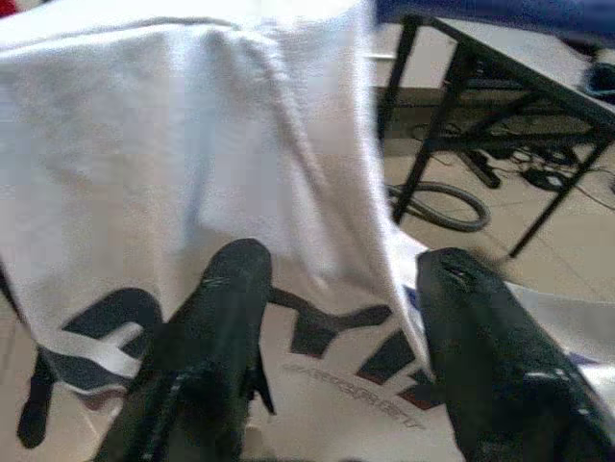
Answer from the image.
Where along the depth axis is the point at column 332, row 352, counting from the camera, in centimeters?
Answer: 15.5 cm
Where along the depth axis is the point at column 118, row 121, counting from the camera, in centimeters?
Answer: 9.3 cm
Where along the depth axis is the point at column 313, row 315, counting from the camera, in centimeters?
Answer: 13.3 cm
Where along the depth axis is the point at column 371, row 248, counting from the camera, in centimeters?
Answer: 10.1 cm
Where along the depth axis is the point at column 282, row 112, counting from the camera, in centimeters?
Answer: 8.8 cm
